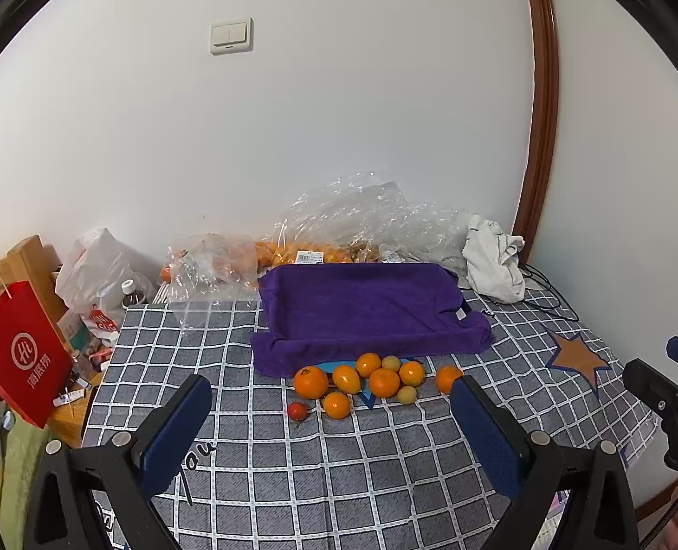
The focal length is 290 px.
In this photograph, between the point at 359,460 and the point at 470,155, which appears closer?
the point at 359,460

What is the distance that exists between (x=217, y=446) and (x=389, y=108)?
68.1 cm

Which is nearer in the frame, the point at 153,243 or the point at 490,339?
the point at 490,339

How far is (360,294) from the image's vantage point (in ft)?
1.696

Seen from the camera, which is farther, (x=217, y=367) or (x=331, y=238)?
(x=331, y=238)

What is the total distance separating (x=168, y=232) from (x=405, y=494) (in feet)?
2.267

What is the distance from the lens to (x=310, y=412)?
0.309 m

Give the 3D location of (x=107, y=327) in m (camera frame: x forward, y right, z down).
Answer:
(0.494, -0.538, 0.112)

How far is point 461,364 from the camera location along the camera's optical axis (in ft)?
1.258

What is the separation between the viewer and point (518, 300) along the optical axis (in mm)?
502

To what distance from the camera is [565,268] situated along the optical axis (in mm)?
593

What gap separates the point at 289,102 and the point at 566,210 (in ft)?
2.405

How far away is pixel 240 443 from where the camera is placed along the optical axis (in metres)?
0.264

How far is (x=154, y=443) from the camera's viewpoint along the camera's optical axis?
2.31 inches

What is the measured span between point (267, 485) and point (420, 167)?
0.678m

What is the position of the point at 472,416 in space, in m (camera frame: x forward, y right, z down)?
(0.086, 0.049, 0.050)

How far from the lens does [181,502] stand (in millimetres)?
189

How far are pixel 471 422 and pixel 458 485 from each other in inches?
9.27

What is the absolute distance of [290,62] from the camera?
18.34 inches

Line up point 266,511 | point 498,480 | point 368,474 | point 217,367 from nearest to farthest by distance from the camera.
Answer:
point 498,480 → point 266,511 → point 368,474 → point 217,367

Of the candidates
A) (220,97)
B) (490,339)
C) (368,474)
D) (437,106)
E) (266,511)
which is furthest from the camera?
(437,106)

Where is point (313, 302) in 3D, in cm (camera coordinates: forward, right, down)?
(48.9, -4.4, 4.8)

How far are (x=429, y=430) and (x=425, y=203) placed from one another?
0.538 meters
